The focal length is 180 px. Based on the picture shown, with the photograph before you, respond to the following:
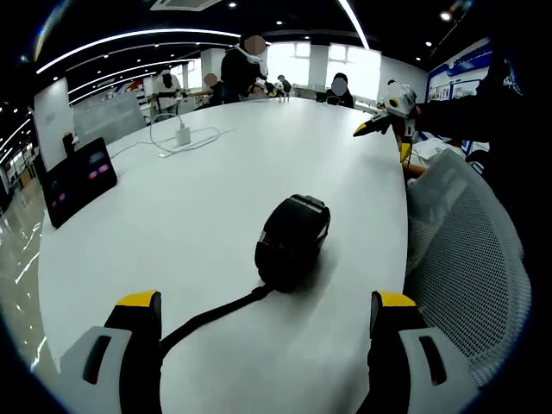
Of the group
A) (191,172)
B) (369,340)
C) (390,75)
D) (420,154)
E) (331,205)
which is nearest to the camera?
(369,340)

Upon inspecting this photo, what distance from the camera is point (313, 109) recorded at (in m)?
1.109

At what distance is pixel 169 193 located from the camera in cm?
30.8

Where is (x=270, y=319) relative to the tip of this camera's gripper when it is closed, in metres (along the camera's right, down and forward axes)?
(-0.004, 0.049, 0.041)

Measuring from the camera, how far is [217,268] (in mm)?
199

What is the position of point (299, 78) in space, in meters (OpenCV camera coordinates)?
(0.856, -3.945, 4.446)

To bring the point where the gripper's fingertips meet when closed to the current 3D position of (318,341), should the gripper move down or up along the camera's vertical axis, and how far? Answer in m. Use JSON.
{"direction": "down", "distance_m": 0.068}

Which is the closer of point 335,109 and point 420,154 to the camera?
point 420,154

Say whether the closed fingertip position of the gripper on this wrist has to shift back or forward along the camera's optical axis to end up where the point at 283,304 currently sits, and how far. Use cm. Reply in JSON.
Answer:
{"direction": "forward", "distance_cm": 5.4}

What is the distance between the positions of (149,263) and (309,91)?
5095mm

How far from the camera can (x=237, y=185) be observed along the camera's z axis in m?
0.331

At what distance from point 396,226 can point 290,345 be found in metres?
0.257

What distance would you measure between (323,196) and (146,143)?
26.09 inches

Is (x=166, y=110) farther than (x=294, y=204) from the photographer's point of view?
Yes

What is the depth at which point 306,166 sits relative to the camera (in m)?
0.406

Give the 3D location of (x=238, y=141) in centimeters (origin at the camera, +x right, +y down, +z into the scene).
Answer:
(-10.0, -20.8, 52.1)

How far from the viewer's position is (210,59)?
421.2 centimetres

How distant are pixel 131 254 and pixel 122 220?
9.3cm

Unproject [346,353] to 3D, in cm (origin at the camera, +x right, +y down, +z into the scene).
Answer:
(7.3, 14.0, 12.5)

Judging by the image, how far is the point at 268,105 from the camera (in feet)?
3.692

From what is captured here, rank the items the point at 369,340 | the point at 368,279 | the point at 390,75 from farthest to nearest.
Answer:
1. the point at 390,75
2. the point at 368,279
3. the point at 369,340

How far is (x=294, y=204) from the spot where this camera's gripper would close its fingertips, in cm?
7.4

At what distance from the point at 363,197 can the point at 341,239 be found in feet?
0.425

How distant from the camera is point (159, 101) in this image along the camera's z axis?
2039mm

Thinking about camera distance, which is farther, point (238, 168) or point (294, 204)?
point (238, 168)

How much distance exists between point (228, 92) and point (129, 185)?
56.41 inches

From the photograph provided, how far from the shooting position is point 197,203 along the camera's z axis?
28.7 centimetres
